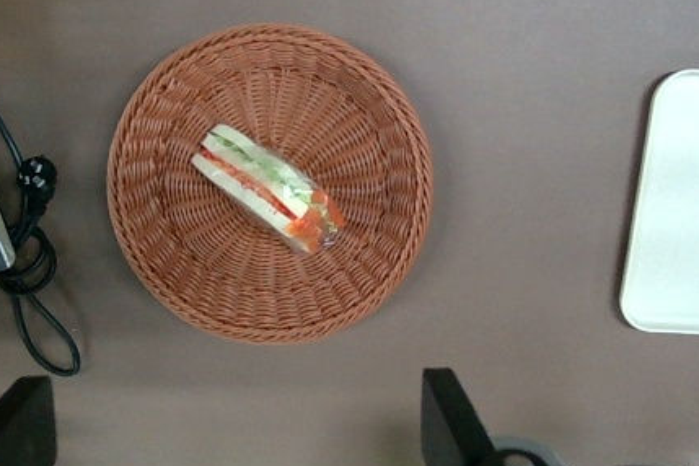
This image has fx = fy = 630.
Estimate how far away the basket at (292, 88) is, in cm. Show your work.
Physical size ≈ 28.8 cm
Opposite edges: (108, 184), (430, 184)
Apparent size = 430 − 108 = 322 px
Depth = focal length × physical size ÷ apparent size = 630 × 28.8 ÷ 322 = 56.3 cm
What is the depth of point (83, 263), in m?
0.640
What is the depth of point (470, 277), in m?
0.638
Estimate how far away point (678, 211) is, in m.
0.620
